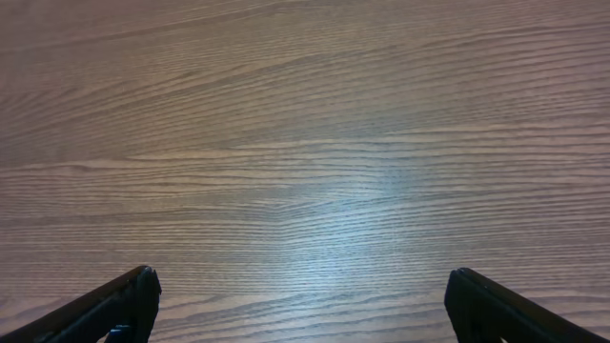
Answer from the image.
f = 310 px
the spot at x=106, y=68 camera distance = 0.451 m.
farther from camera (the spot at x=100, y=316 vs the spot at x=396, y=53) = The spot at x=396, y=53.
the spot at x=315, y=82 farther than the spot at x=470, y=289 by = 0.297 m.
3D dist the spot at x=498, y=90 to the spot at x=396, y=53 = 0.121 m.
the spot at x=335, y=141 distance from lens = 0.346 m.
depth of the spot at x=498, y=90 = 0.336 m.
Distance (the spot at x=100, y=316, the spot at x=335, y=141) = 0.297 m.
